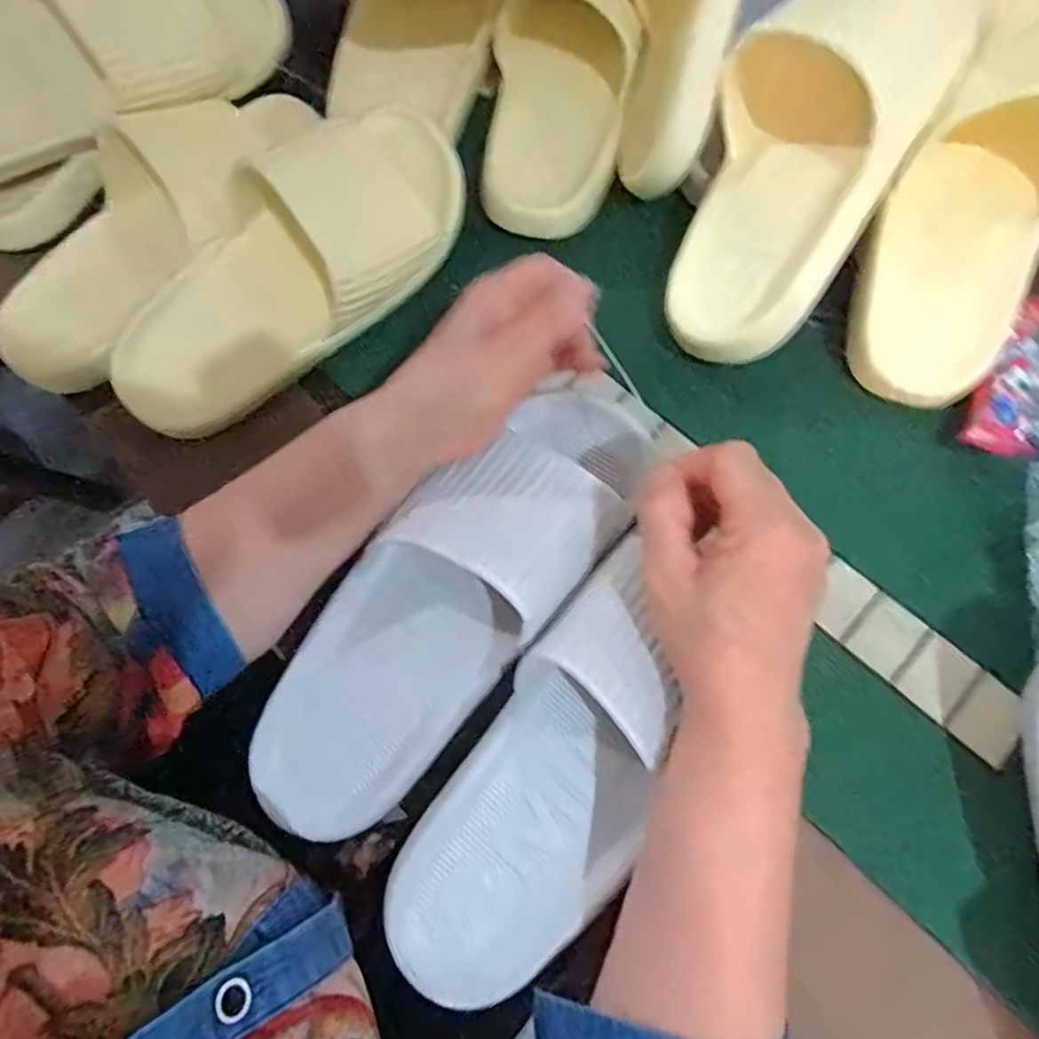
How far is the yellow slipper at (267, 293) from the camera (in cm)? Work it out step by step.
Edges: (110, 383), (450, 143)
Physical span across the view ≈ 24.2 cm
Apparent span = √((450 − 110)² + (383 − 143)²) = 416 px
Focal length ≈ 600 px
Depth = focal length × physical span ÷ apparent span = 600 × 24.2 ÷ 416 = 34.9 cm
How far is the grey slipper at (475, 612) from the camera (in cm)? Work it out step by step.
Edges: (625, 399), (276, 826)
Physical span across the view ≈ 29.0 cm
Apparent span = √((625 − 276)² + (826 − 399)²) = 551 px
Depth = focal length × physical span ÷ apparent span = 600 × 29.0 ÷ 551 = 31.6 cm
